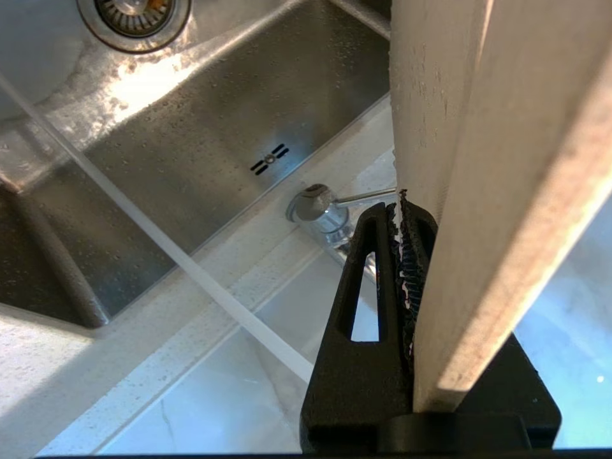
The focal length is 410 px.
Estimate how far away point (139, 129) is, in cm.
49.3
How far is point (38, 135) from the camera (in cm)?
44.2
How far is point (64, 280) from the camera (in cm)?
41.8
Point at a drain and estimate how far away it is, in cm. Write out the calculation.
Pixel: (135, 24)
Edge pixels: (88, 26), (183, 26)
Size in the image = 183 - 88 = 95 px
Real size ≈ 10.0 cm
Distance = focal length * real size / size in the image = 410 * 10.0 / 95 = 43.2 cm
